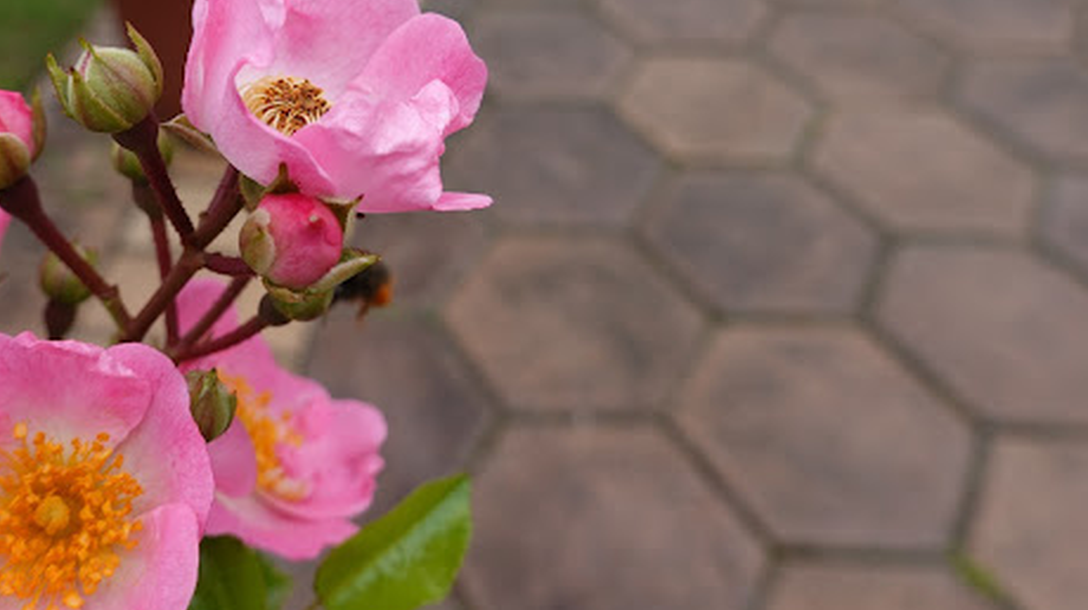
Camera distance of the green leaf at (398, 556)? That's 8.6 inches.
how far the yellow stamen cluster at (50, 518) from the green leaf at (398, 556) Approximately 2.4 inches.
